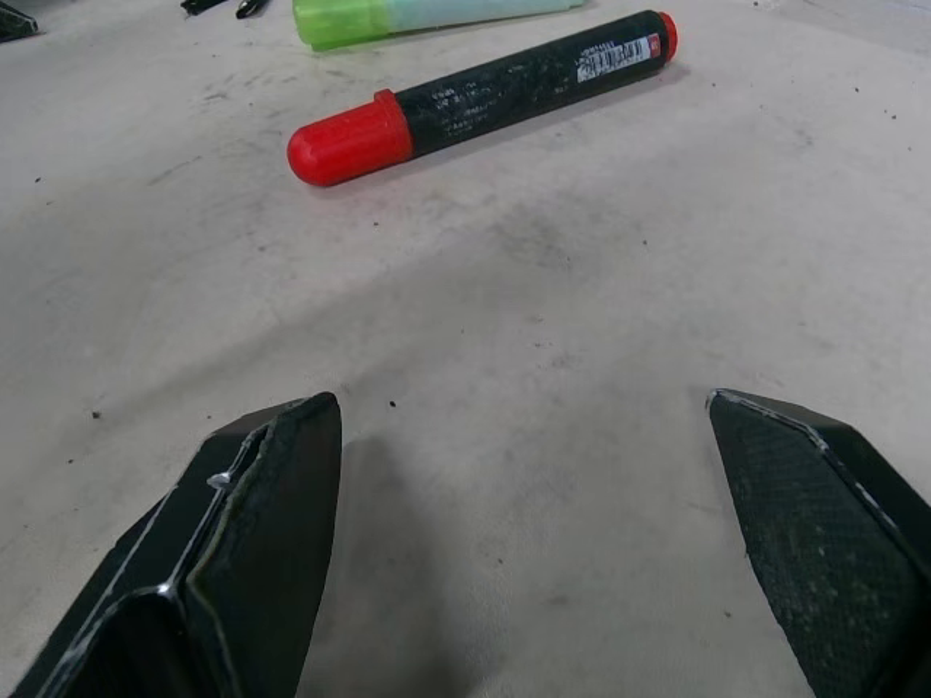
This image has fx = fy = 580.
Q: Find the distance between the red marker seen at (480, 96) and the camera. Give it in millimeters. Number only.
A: 166
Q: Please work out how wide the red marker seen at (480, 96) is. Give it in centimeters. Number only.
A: 1.9
